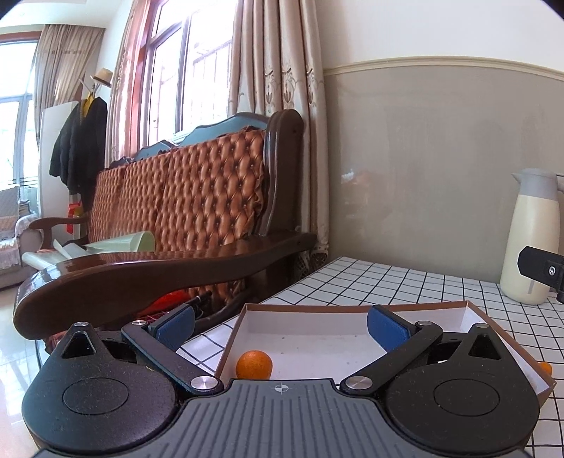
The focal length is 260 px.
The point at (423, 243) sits 59.9 centimeters from the camera.
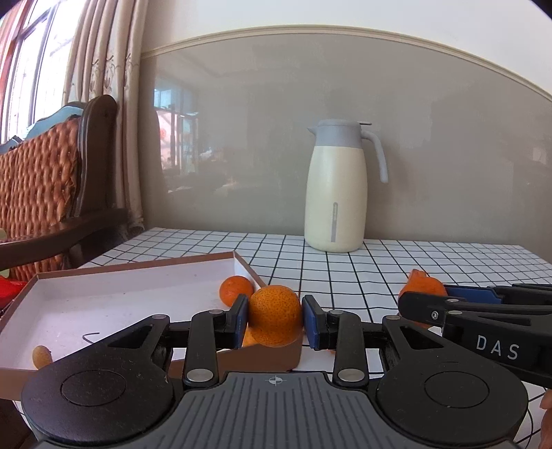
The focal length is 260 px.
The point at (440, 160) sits 55.3 centimeters from the camera.
